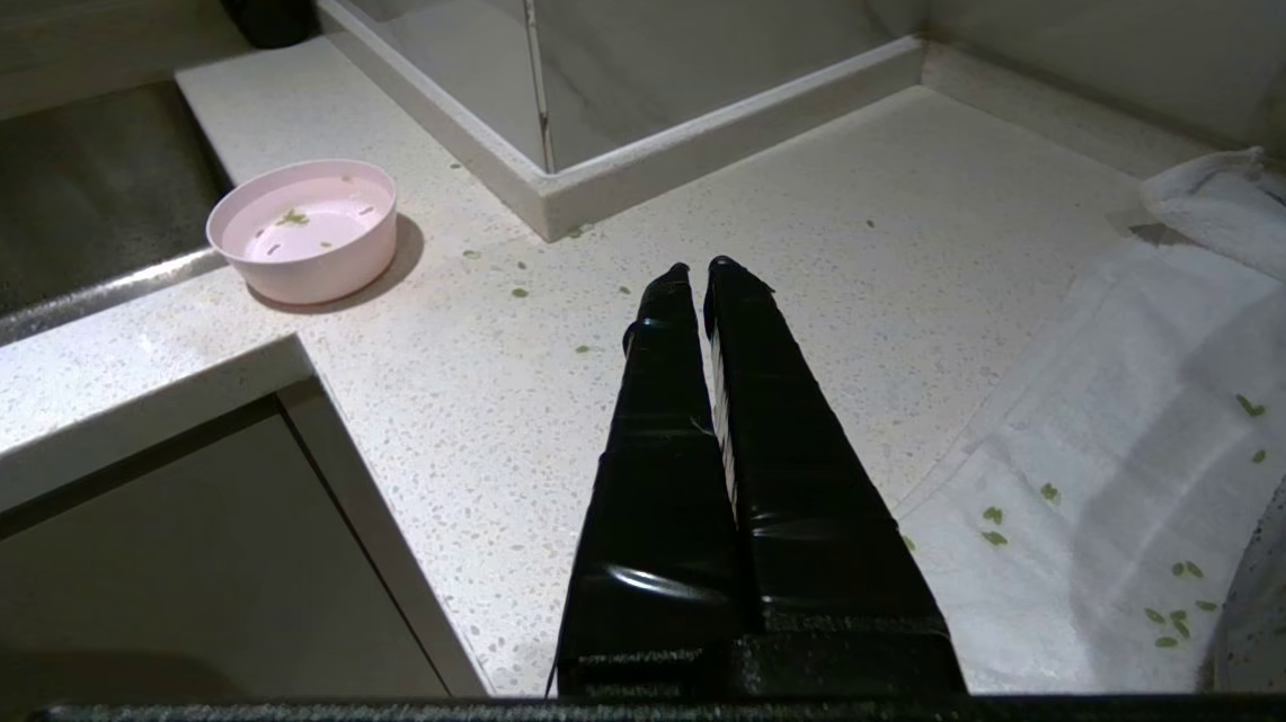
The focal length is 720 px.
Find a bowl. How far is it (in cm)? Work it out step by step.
Position in the image: (302, 224)
Edges: (211, 243), (394, 223)
Span in pixels = sqrt((394 - 211)**2 + (243 - 223)**2) = 184 px
Physical span ~ 11.9 cm
Distance from the camera = focal length * physical span / span in pixels = 720 * 11.9 / 184 = 46.6 cm
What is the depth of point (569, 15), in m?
0.452
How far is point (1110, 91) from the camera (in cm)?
58.8
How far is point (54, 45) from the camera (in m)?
0.776
